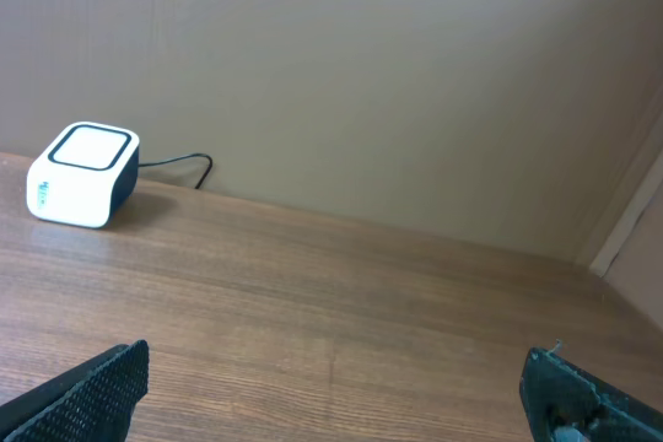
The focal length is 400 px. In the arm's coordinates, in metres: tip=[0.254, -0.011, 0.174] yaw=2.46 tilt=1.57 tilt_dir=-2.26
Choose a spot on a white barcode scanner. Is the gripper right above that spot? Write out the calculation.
White barcode scanner: at (81, 179)
Going straight down, the gripper lands: below the image
Offset right in the image ≈ -0.253 m
Offset up in the image ≈ 0.346 m
Image right, in the arm's axes = (cos(yaw), sin(yaw)) = (cos(2.46), sin(2.46)) = (-0.777, 0.630)
Image up, in the arm's axes = (-sin(yaw), cos(yaw)) = (-0.630, -0.777)
Move = offset right × image right + offset up × image up = -0.253 × (-0.777, 0.630) + 0.346 × (-0.630, -0.777) = (-0.021, -0.428) m
Target = tip + move = (0.254, -0.011) + (-0.021, -0.428) = (0.233, -0.439) m
Length of the move = √((-0.021)² + (-0.428)²) = 0.429 m
Lined up (within 0.02 m)? 0.429 ≥ 0.02, so no
